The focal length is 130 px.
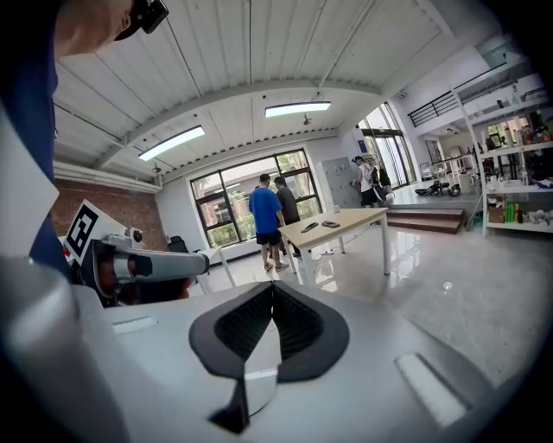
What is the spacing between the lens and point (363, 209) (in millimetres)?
1312

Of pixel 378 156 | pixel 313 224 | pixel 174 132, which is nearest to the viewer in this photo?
pixel 313 224

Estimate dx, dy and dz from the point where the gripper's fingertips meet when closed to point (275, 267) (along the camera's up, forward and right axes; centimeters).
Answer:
(-83.8, 208.4, 1.4)

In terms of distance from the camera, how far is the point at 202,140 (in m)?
2.256

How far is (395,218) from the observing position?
2196 mm

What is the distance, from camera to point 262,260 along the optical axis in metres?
2.755

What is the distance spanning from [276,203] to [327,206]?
2.050 m

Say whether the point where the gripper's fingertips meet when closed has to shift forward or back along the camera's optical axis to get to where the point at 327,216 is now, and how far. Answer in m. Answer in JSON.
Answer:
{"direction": "forward", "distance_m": 1.492}

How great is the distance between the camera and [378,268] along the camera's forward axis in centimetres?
124.1

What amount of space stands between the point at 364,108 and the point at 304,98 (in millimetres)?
1634

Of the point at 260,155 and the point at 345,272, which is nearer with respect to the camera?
the point at 345,272

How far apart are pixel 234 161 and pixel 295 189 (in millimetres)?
1858

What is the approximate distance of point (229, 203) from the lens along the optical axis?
346.4 cm

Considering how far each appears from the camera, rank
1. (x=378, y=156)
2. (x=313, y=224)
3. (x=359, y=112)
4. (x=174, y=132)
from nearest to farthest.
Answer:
1. (x=313, y=224)
2. (x=174, y=132)
3. (x=359, y=112)
4. (x=378, y=156)

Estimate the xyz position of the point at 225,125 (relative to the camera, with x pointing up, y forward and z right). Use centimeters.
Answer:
(172.6, 209.7, -92.6)

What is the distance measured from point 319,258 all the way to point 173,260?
221.7cm

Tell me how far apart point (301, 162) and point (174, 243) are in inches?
156.97

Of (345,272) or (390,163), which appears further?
(390,163)

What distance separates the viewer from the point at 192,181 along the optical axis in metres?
3.319

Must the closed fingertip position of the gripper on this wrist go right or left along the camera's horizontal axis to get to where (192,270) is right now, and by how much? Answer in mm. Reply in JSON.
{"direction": "left", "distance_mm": 84}

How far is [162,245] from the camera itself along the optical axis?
2.762 metres

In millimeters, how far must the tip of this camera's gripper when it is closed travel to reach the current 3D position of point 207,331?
62

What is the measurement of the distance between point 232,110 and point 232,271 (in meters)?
3.047

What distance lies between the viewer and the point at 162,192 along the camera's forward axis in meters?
2.943

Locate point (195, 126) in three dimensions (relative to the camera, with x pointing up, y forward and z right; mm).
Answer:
(1280, 1466, -1123)

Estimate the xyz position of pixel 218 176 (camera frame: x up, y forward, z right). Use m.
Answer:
(1.148, 3.416, -1.593)

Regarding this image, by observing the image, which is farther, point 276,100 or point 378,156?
point 378,156
